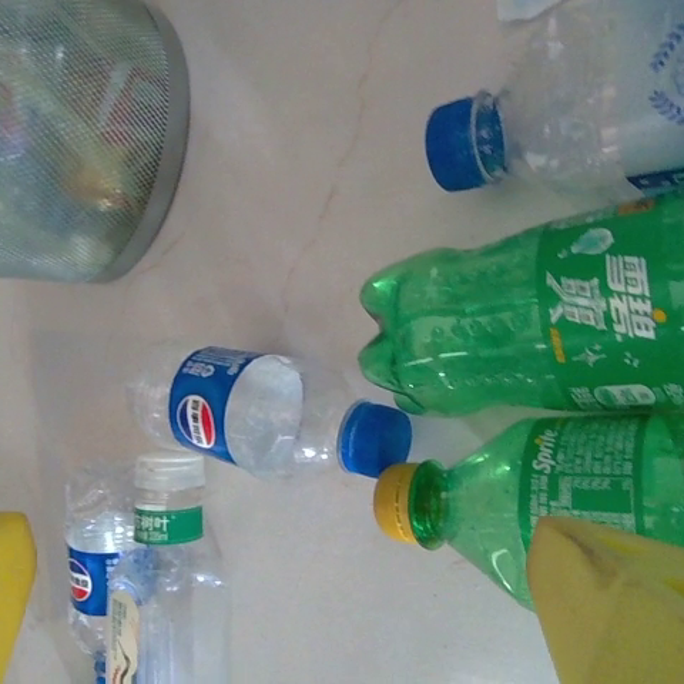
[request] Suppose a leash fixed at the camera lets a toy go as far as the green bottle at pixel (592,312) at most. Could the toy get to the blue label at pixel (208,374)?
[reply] No.
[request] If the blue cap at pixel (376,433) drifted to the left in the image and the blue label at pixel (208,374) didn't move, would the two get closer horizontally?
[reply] Yes.
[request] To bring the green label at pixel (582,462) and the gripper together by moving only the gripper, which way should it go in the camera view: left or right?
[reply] Right.
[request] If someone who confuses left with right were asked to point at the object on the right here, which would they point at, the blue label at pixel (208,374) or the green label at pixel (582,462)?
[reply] The blue label.
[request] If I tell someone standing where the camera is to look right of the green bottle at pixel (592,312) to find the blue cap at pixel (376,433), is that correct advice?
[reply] No.
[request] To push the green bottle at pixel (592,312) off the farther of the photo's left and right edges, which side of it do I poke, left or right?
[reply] Right.
